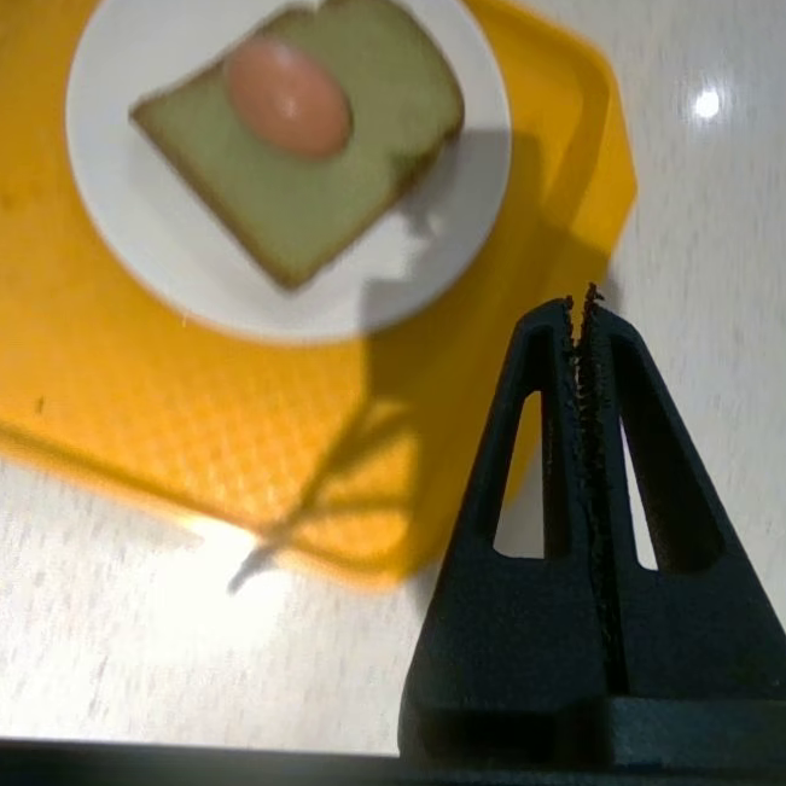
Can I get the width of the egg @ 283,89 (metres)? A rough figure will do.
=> 0.04
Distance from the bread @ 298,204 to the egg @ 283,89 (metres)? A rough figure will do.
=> 0.05
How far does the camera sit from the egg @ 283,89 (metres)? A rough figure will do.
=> 0.33
